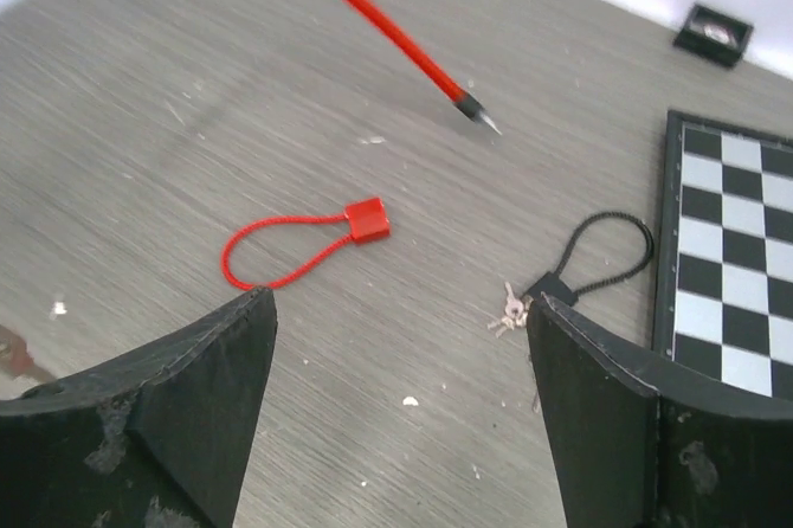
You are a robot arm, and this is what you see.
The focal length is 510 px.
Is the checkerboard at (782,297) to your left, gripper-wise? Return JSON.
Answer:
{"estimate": false}
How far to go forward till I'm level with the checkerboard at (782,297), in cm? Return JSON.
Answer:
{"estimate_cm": 14.2}
